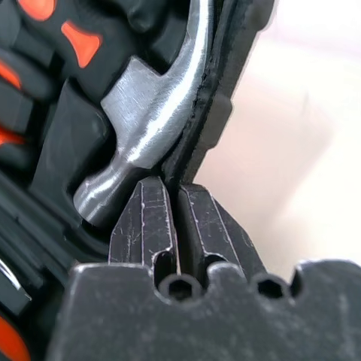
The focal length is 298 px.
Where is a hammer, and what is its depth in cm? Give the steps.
Position in the image: (151, 128)
Edge pixels: (77, 211), (213, 15)
Size in the image = sqrt((213 - 77)^2 + (211 - 15)^2) = 239 px
Actual size: about 7.0 cm
Distance from the camera = focal length * actual size / size in the image = 298 * 7.0 / 239 = 8.7 cm
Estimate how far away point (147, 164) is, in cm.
8.9
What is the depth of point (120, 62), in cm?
10.9
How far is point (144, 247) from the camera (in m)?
0.057
